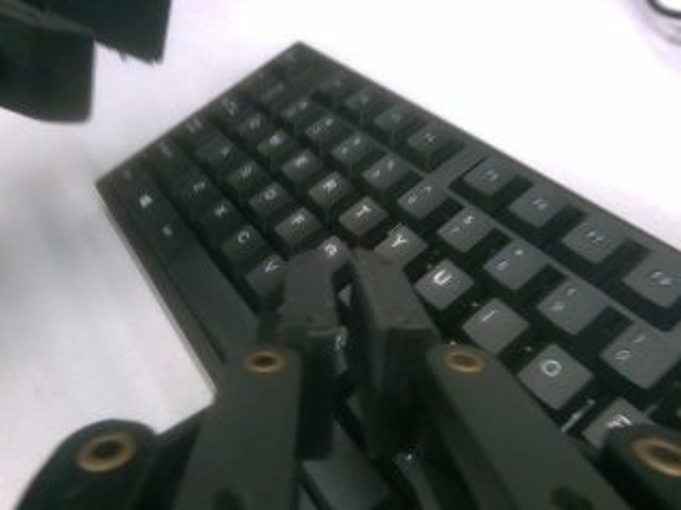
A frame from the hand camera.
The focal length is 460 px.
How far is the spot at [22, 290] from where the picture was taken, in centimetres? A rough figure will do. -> 20 cm
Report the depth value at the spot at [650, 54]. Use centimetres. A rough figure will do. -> 22 cm
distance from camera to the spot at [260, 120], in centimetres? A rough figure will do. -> 20 cm
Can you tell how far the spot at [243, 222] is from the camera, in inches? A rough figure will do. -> 7 in
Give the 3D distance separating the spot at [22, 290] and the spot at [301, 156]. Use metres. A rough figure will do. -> 0.14 m
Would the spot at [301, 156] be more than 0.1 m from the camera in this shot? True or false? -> true
